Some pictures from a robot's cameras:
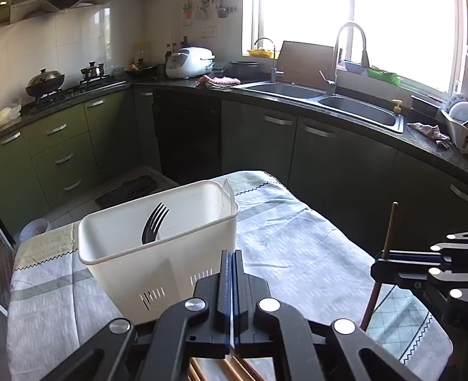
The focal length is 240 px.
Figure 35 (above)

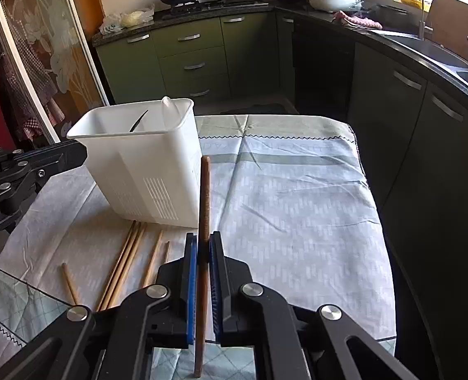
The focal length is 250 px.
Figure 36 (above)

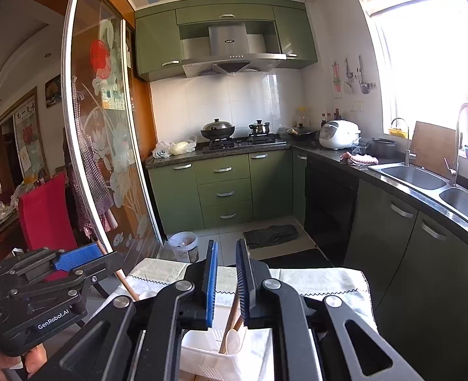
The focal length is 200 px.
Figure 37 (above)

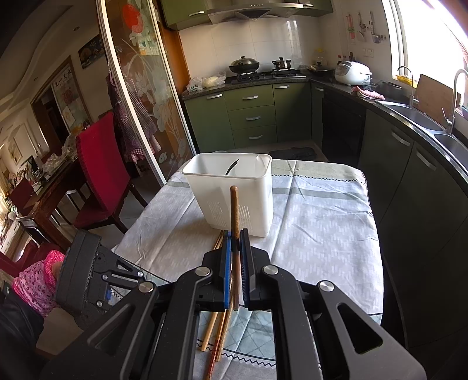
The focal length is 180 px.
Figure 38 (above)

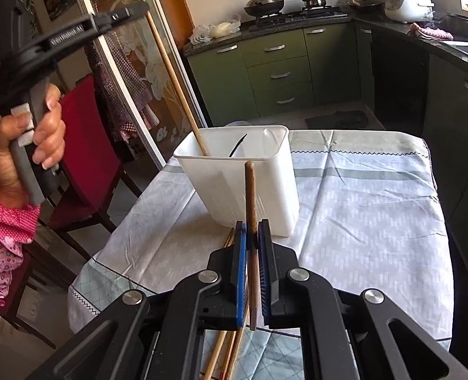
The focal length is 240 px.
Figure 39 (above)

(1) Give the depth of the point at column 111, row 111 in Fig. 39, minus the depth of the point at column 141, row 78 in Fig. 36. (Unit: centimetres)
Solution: -35.1 cm.
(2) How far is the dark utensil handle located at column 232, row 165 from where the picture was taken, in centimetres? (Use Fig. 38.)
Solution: 30.7 cm.
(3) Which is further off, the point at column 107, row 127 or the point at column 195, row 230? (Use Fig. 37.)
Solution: The point at column 195, row 230.
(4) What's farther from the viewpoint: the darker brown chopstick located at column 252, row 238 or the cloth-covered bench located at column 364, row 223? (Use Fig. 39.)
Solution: The cloth-covered bench.
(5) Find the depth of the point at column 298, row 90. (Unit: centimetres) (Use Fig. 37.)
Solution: 204.2 cm.
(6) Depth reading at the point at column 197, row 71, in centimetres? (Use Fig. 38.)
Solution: 176.8 cm.
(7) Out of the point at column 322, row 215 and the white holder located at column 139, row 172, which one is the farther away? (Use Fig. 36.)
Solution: The point at column 322, row 215.
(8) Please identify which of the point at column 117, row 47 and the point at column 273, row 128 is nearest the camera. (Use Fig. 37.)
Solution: The point at column 117, row 47.
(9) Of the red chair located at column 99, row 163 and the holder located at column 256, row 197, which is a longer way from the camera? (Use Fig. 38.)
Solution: The red chair.
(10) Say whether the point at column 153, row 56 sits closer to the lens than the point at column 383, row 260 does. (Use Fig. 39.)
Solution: No.
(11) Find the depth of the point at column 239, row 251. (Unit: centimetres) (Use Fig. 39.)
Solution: 9.7 cm.
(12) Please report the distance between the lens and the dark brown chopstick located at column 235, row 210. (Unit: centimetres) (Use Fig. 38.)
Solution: 13.2 cm.
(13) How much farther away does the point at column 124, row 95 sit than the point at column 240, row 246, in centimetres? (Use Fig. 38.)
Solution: 58.9 cm.
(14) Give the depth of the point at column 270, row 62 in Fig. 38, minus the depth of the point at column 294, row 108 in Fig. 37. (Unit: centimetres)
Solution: -42.2 cm.
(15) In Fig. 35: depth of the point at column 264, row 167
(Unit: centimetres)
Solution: 108.9 cm.
